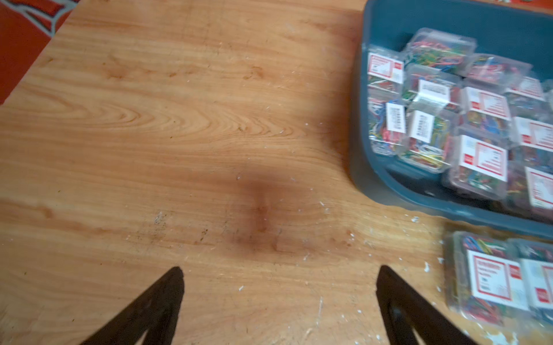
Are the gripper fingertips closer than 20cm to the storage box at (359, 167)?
yes
